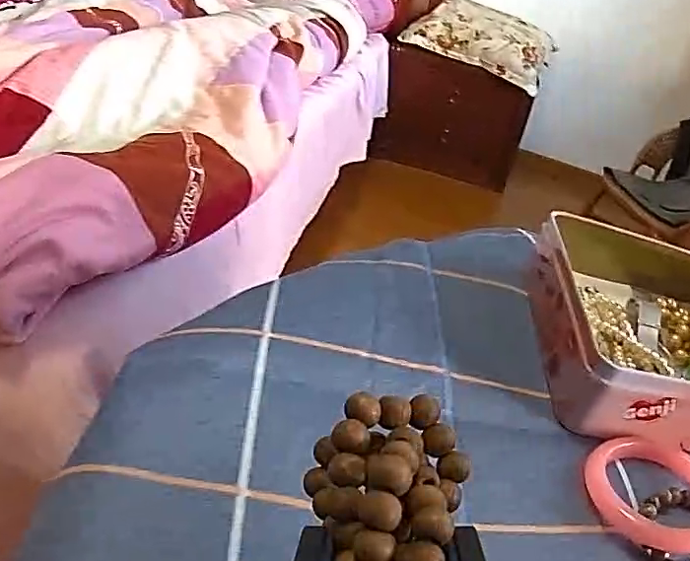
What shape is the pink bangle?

It is a round ring.

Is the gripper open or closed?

Closed around wooden beads

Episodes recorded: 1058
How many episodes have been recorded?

1058 episodes have been recorded.

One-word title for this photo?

Beads

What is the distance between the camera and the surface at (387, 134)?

about 2.21 m

